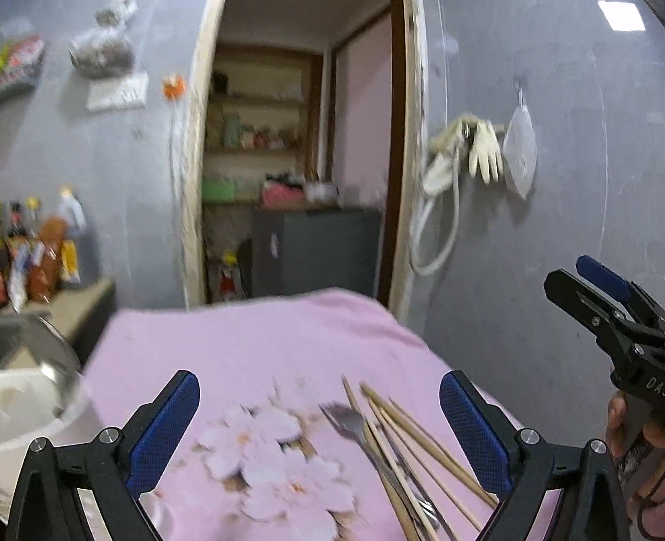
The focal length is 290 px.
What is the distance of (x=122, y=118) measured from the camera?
52.4 cm

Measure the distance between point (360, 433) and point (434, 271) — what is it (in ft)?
2.927

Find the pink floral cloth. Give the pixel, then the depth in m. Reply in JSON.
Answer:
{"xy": [239, 345], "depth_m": 0.377}

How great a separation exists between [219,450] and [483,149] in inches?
34.95

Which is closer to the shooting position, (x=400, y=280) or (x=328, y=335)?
(x=328, y=335)

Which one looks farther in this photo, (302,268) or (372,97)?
(372,97)

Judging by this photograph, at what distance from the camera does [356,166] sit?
1.602 metres

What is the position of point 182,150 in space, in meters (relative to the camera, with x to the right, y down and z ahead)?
(-0.376, -0.313, 0.630)

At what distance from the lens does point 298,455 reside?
21.6 cm

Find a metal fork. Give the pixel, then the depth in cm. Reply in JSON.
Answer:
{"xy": [348, 421], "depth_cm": 25.4}

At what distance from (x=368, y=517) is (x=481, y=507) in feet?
0.315

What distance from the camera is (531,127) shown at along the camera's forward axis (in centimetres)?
60.0

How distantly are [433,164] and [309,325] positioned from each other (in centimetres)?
70.0

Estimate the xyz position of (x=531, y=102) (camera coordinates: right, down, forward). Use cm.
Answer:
(57.8, -49.2, 58.8)

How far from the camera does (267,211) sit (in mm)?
1343

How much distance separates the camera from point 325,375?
0.337 meters

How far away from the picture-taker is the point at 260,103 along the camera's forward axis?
5.937 ft

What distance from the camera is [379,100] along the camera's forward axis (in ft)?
4.362

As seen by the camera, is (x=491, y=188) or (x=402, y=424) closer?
(x=402, y=424)
